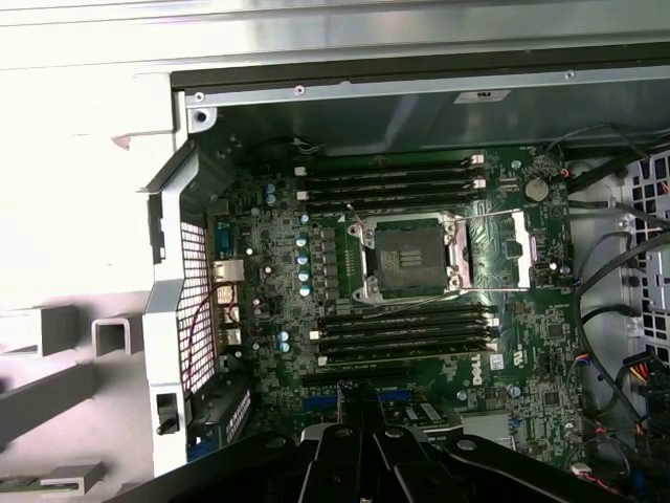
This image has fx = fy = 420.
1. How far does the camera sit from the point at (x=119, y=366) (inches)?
approx. 14.3 inches
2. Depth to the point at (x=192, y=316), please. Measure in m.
approx. 0.245 meters
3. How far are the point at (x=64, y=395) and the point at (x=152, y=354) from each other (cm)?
approx. 18.4 centimeters
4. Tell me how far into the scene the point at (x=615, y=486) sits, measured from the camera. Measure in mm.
approx. 341 millimeters
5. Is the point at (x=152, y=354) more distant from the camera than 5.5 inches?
yep
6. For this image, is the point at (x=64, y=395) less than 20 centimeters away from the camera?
nope
